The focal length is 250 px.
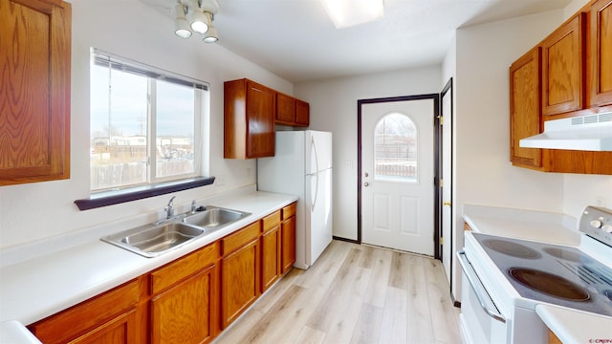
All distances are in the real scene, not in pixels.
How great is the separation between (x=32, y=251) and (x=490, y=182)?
3.01 m

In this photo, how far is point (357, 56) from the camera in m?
2.75

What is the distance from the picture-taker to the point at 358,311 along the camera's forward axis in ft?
7.02

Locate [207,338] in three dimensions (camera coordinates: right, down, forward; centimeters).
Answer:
(-66, 112, 167)

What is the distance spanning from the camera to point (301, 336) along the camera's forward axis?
186 centimetres

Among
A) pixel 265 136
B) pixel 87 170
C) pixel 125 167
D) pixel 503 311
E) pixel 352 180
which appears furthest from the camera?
pixel 352 180

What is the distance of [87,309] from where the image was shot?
40.3 inches

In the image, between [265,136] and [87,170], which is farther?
[265,136]

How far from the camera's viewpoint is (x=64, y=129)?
1.13m

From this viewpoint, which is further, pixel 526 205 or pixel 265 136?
pixel 265 136

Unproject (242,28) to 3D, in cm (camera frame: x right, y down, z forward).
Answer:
(-54, -123, 211)

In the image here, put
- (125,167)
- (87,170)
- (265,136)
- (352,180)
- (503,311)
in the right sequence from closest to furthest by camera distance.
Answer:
(503,311) → (87,170) → (125,167) → (265,136) → (352,180)

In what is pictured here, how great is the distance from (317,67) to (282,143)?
1.10 metres

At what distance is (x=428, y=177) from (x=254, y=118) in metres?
2.22

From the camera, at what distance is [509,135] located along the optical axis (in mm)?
1944

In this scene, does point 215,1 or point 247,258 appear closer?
point 215,1

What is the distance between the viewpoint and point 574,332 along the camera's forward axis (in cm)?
81

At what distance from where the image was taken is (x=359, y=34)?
2.22m

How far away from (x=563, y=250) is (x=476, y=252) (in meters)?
0.47

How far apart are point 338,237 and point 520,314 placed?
274cm

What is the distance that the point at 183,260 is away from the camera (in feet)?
4.72

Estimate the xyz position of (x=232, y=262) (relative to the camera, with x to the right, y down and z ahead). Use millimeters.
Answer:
(-550, 680, 1858)

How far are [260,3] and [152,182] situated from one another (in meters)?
1.60
